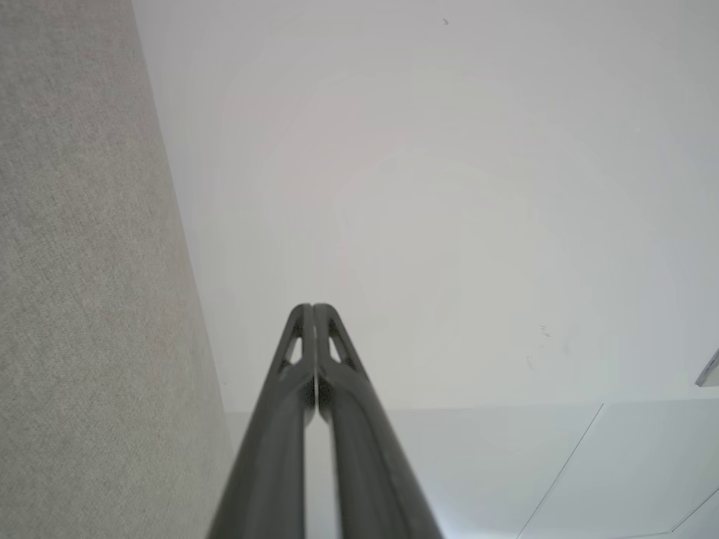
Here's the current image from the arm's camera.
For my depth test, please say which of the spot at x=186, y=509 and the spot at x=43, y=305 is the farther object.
The spot at x=186, y=509.
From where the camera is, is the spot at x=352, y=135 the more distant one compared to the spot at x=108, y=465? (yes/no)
Yes.
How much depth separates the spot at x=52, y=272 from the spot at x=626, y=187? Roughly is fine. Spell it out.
Forty centimetres.
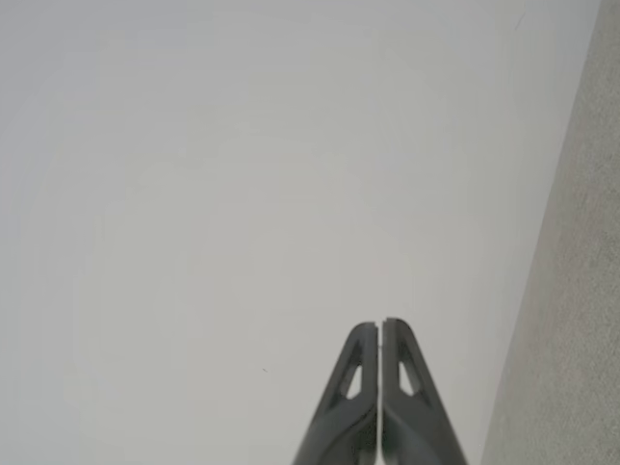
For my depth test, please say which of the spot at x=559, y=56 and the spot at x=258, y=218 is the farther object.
The spot at x=258, y=218.
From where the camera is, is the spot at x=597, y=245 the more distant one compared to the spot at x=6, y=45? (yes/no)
No.
